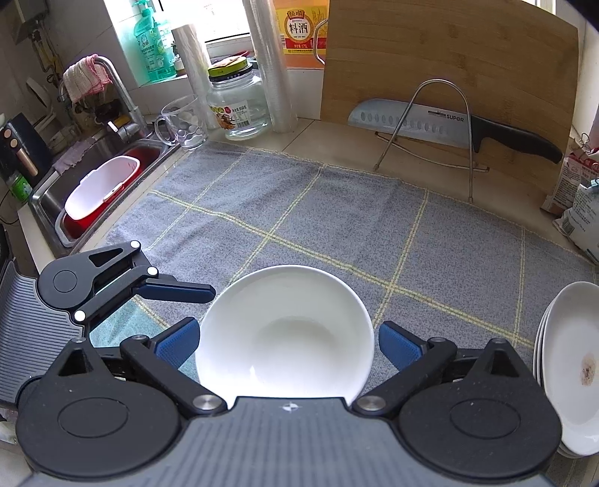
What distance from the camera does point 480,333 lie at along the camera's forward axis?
0.703ft

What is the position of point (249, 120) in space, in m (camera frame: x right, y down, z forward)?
(-0.071, -0.245, 0.461)

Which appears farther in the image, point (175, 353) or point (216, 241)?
point (216, 241)

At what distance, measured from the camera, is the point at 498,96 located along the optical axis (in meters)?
0.22

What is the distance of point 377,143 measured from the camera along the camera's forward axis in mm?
413

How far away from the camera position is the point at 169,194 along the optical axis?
0.42 m

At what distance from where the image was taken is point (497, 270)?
24.6 cm

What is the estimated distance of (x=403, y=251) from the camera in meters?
0.29

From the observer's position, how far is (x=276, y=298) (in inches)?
6.73

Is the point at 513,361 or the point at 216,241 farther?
the point at 216,241

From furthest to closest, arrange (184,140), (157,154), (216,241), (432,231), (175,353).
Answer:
(157,154) > (184,140) > (216,241) > (432,231) > (175,353)

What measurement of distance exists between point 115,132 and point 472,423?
0.82m

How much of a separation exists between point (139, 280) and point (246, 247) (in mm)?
170

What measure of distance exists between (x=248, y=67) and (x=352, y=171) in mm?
264

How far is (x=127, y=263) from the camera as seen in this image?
17.7cm

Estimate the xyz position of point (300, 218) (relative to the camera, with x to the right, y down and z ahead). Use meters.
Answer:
(0.014, -0.045, 0.340)

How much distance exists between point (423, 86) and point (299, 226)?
9.52 inches

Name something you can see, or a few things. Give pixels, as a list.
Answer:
- plates [573, 360]
